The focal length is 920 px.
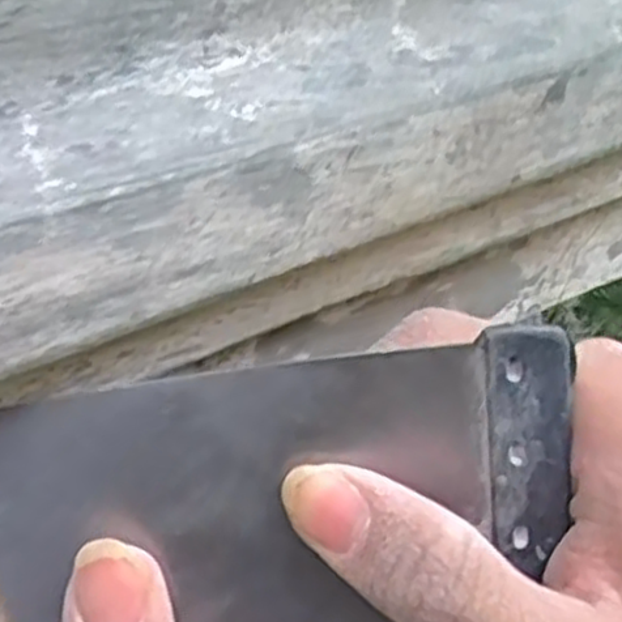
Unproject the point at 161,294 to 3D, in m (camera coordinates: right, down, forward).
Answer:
(-0.025, -0.003, 0.156)

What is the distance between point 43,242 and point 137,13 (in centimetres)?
3.8

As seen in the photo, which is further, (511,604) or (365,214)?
(365,214)

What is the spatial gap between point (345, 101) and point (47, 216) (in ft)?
0.181

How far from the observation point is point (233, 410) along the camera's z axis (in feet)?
0.533

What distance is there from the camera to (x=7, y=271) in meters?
0.138

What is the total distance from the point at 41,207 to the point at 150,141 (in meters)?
0.020

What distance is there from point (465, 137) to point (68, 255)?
79 mm

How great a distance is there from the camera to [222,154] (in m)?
0.149

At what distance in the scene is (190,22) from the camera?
0.145 metres

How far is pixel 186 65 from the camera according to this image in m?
0.147

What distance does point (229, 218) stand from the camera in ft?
0.508

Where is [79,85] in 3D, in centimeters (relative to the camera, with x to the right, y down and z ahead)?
(-3.5, -3.4, 13.9)

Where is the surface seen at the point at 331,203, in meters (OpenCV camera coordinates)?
(0.004, -0.020, 0.166)

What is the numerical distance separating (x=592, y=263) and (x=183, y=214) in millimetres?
143

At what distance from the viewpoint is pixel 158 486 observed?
16.7cm

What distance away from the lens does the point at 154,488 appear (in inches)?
6.59

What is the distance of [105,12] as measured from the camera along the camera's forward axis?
0.138 m

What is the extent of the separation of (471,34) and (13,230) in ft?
0.304
